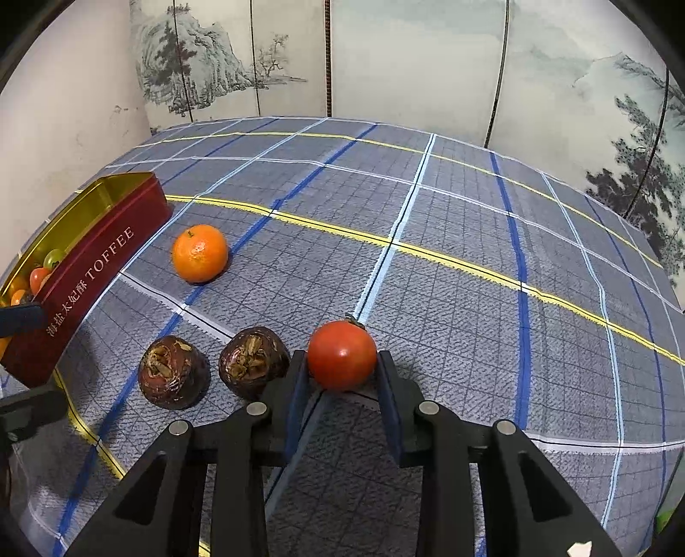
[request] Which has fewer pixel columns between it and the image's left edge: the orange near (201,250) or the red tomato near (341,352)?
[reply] the orange
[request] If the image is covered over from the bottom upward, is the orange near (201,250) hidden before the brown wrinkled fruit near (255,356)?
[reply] no
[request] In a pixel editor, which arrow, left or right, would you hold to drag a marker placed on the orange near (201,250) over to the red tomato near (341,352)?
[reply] right
